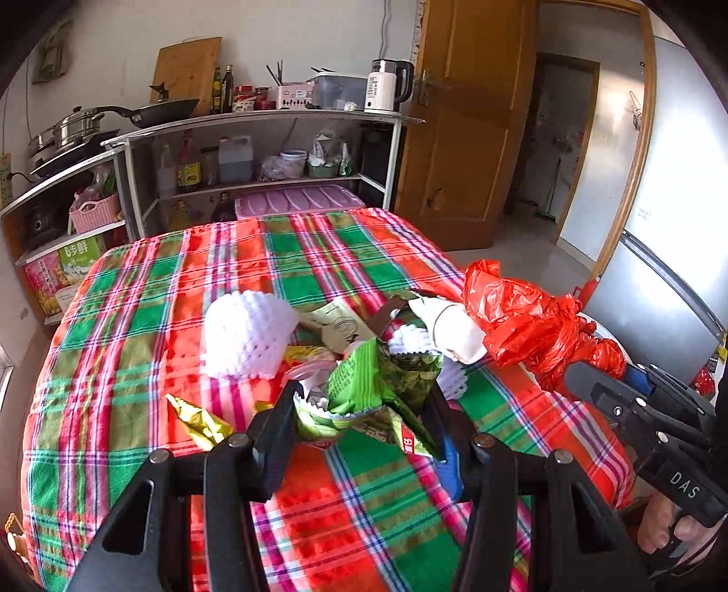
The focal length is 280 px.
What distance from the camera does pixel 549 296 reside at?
0.424 feet

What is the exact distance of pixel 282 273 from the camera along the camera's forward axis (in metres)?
0.33

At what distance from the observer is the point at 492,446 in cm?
7.1

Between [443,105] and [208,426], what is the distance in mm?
1380

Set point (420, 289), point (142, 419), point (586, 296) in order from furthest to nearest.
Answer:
point (586, 296)
point (420, 289)
point (142, 419)

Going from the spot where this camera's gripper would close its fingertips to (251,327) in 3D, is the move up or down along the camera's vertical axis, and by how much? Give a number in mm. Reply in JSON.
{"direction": "up", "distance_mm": 25}

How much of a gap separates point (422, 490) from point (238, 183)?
1.26 meters

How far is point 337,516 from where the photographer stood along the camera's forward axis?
139 mm

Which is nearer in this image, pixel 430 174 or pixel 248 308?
pixel 248 308

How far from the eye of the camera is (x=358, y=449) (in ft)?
0.58

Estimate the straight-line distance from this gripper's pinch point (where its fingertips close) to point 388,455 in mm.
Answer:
81

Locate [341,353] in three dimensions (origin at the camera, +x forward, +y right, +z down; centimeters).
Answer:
(22.3, -1.5, 3.2)

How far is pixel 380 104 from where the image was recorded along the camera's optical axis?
2.633 ft

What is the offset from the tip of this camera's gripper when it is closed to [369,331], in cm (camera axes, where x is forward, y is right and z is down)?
(12.8, 0.9, -1.8)

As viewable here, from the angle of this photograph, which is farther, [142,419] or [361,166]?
[361,166]

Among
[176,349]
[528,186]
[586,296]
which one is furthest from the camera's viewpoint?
[528,186]

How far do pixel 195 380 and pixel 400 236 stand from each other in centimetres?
36.4

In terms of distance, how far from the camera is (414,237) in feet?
1.46

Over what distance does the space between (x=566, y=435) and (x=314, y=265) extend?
344 mm

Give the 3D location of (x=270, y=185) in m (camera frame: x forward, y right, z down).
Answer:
(1.159, -0.417, -0.596)

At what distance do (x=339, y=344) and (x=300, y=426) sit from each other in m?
0.13

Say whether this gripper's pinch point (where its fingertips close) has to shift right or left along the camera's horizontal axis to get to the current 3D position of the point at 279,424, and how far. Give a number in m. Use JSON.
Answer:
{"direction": "left", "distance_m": 0.027}

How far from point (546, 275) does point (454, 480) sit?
197.4cm

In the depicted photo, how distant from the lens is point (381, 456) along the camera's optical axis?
175mm

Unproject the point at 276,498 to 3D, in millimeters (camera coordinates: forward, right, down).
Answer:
(141, -52, 115)

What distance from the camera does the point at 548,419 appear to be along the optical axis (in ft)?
0.66
